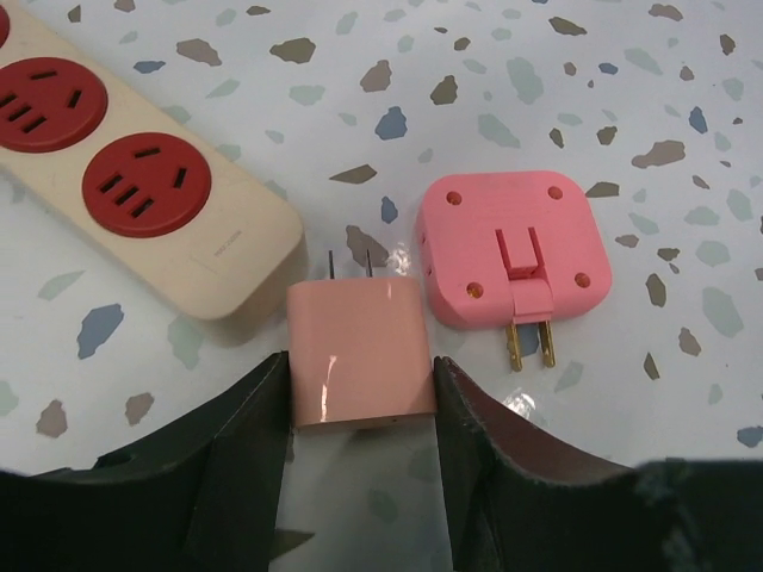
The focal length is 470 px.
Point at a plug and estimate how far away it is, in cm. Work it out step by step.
Pixel: (359, 346)
Endpoints: (289, 343), (426, 335)
Size in the image = sqrt((426 - 289)**2 + (343 - 335)**2) = 137 px
Real size ~ 4.0 cm
Depth = focal length * real size / size in the image = 470 * 4.0 / 137 = 13.7 cm
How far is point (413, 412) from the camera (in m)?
0.128
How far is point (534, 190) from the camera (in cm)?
17.4
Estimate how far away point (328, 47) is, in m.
0.209
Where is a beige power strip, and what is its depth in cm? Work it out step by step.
Pixel: (227, 268)
Endpoints: (83, 230), (168, 116)
Size in the image = sqrt((168 - 83)**2 + (230 - 116)**2) = 142 px
Real size ~ 4.5 cm
Depth = focal length * real size / size in the image = 470 * 4.5 / 142 = 14.9 cm
